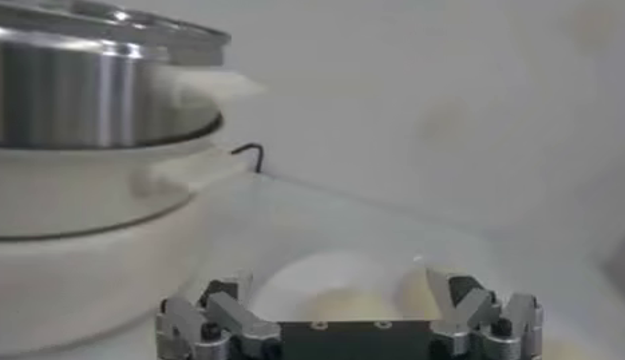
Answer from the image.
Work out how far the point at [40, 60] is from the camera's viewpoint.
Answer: Somewhere near 0.229 meters.
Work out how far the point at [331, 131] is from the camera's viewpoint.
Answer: Somewhere near 0.669 meters.
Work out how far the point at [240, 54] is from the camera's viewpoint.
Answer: Somewhere near 0.659 meters.
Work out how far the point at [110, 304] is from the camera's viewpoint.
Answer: Somewhere near 0.309 meters.
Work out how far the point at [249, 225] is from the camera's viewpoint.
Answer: Somewhere near 0.536 meters.
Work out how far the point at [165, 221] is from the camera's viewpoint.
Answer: Somewhere near 0.329 meters.
